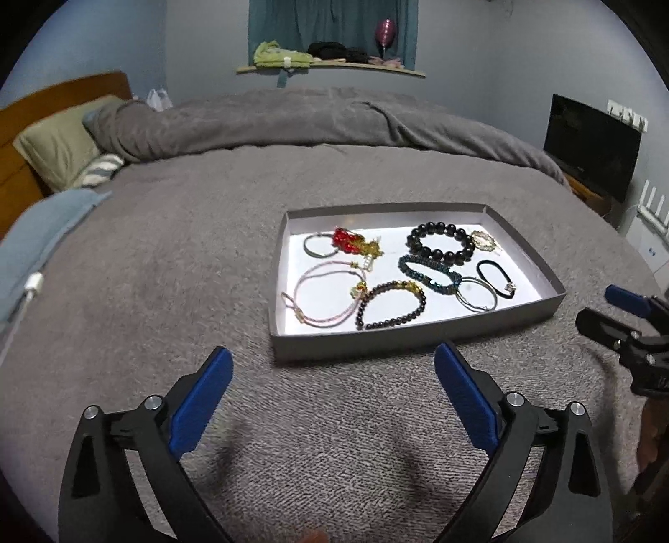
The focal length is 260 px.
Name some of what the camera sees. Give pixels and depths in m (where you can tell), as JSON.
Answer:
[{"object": "big black bead bracelet", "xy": [441, 244]}, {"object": "white cable", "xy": [29, 288]}, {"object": "TV", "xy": [590, 142]}, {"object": "grey blanket", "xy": [167, 293], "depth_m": 0.244}, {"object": "dark bead bracelet", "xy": [391, 305]}, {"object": "pink cord bracelet", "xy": [326, 295]}]

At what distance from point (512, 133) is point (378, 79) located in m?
1.22

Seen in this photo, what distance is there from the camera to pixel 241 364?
189mm

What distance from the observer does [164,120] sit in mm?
679

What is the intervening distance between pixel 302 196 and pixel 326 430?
1.147 feet

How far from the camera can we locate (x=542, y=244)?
31.5 cm

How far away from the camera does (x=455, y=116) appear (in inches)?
27.80

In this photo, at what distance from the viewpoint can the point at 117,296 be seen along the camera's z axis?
9.25 inches

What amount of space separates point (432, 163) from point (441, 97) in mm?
2011

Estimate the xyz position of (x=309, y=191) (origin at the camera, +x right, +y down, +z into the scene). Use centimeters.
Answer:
(-4.4, -14.6, 42.3)

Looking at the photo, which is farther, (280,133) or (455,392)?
(280,133)

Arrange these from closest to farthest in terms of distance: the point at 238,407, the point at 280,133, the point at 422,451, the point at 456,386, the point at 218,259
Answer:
the point at 456,386, the point at 422,451, the point at 238,407, the point at 218,259, the point at 280,133

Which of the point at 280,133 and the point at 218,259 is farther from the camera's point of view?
the point at 280,133

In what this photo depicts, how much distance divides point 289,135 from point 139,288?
0.58 m

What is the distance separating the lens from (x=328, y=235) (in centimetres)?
32.2

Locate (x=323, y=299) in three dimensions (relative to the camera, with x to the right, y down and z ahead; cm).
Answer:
(-1.1, 2.2, 24.3)

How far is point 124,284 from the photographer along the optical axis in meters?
0.25

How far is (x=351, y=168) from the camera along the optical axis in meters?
0.51
